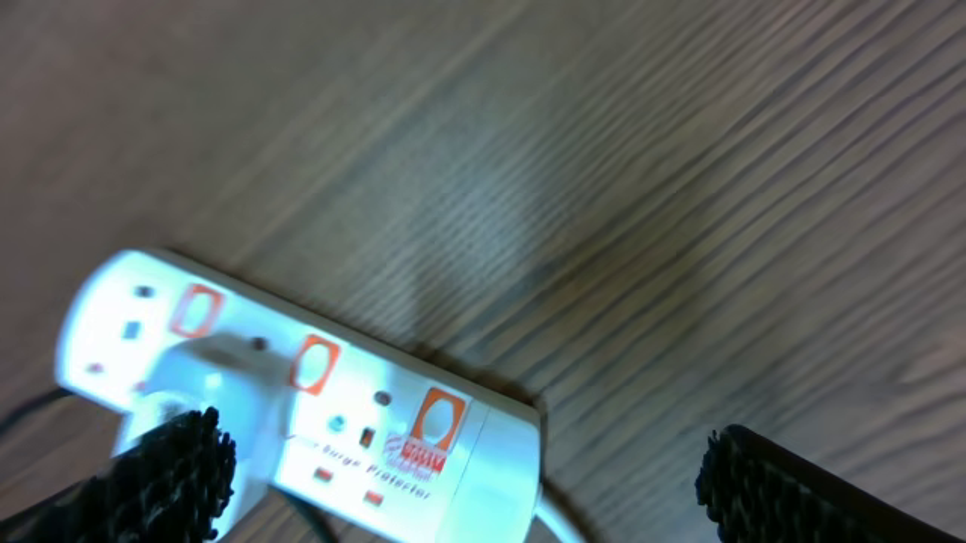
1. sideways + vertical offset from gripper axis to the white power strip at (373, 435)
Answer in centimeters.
left by 4.1 cm; down by 6.7 cm
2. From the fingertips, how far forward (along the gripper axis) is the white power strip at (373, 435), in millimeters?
about 75 mm
